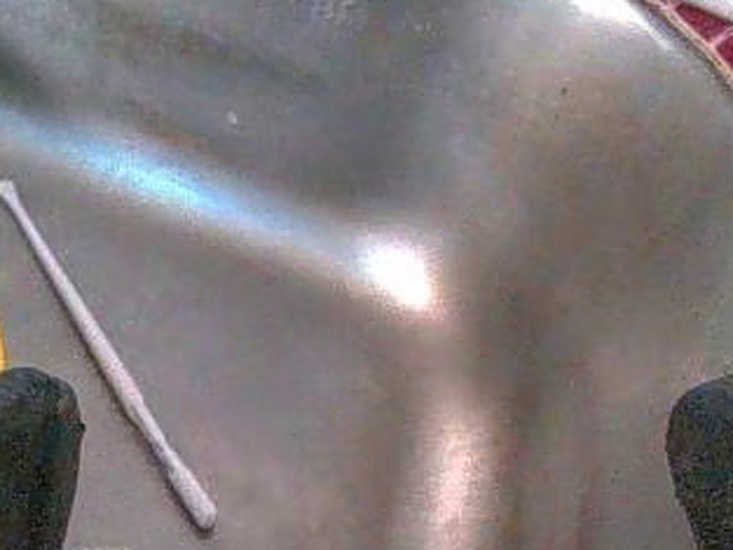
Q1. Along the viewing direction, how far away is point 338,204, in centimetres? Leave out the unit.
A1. 32.1

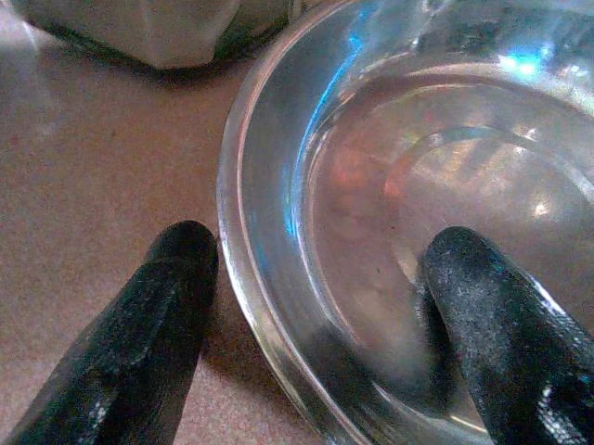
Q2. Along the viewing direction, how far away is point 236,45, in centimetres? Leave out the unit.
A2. 16.0

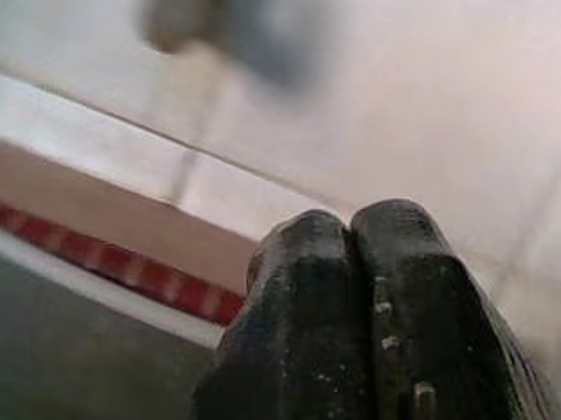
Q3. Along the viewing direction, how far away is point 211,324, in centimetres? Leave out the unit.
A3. 31.3

